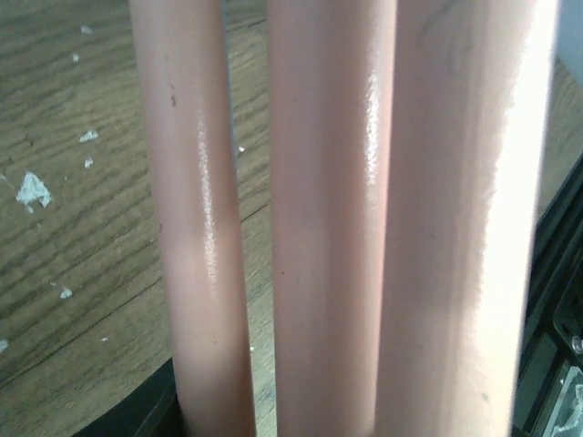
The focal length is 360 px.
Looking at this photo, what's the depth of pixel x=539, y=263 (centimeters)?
Around 34.8 cm
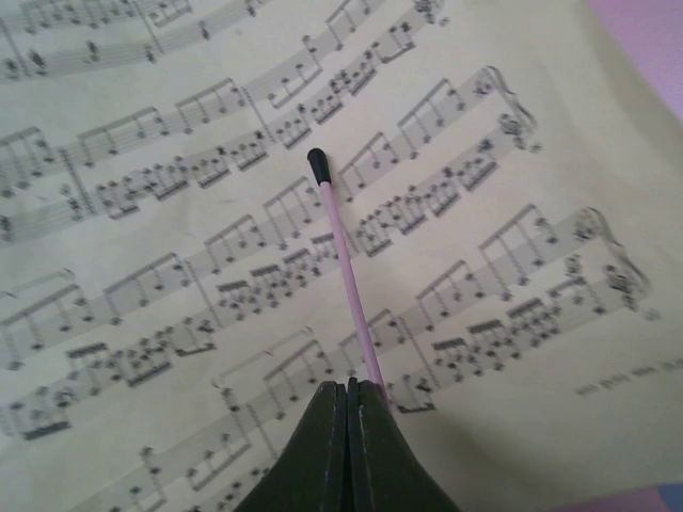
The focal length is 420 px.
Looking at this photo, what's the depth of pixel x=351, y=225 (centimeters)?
Around 14.3 cm
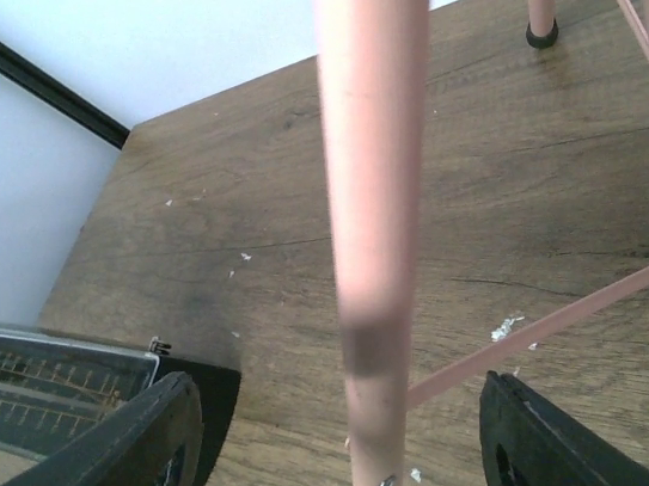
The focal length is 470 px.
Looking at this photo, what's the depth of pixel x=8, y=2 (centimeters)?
Around 55.5 cm
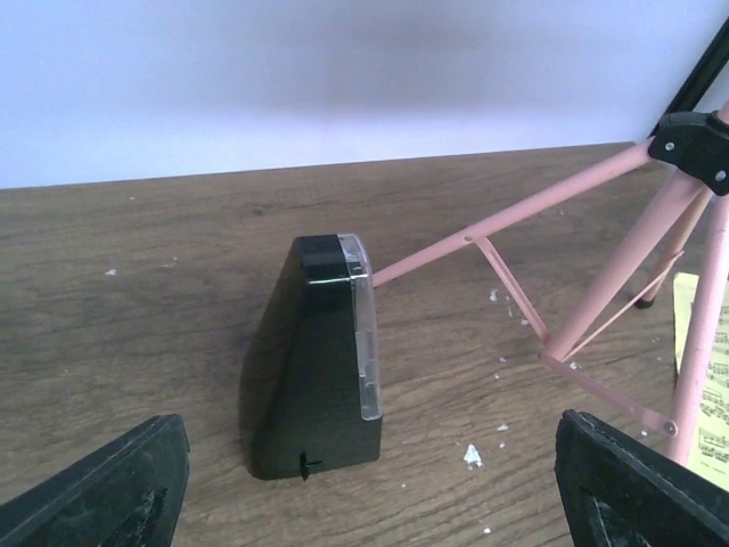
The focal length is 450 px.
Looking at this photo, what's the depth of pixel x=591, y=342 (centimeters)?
Around 48.8 cm
